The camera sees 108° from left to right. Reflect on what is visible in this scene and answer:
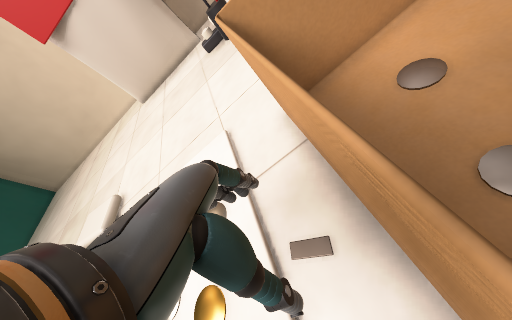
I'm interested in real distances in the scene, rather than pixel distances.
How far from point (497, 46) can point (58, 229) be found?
1875mm

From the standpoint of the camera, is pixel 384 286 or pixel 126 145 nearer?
pixel 384 286

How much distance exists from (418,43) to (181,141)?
0.661 meters

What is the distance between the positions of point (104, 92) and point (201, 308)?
1.800m

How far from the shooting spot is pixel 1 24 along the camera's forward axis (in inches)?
43.36

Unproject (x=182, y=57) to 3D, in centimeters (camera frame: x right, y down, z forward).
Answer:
(-48.1, -67.1, 122.8)

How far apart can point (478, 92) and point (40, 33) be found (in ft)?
5.055

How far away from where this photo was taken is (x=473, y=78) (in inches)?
9.25

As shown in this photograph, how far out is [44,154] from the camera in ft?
5.422

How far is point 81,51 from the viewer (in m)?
1.004

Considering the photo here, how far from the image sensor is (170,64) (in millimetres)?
1215

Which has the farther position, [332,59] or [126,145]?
[126,145]

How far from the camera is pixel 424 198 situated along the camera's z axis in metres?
0.044

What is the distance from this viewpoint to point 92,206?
959 mm

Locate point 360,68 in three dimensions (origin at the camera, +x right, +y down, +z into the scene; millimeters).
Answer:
(193, -169, 346)

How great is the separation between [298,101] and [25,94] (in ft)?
7.001

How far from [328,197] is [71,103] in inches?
79.26

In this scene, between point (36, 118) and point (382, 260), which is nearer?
point (382, 260)

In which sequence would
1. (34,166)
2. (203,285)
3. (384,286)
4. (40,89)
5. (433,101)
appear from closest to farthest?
(384,286), (433,101), (203,285), (40,89), (34,166)

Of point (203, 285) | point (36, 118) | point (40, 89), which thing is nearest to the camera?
point (203, 285)

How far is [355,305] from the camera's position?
0.208 meters

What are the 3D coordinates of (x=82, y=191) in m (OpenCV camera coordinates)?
(-1.153, 0.209, 1.246)

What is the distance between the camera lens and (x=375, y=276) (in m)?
0.209
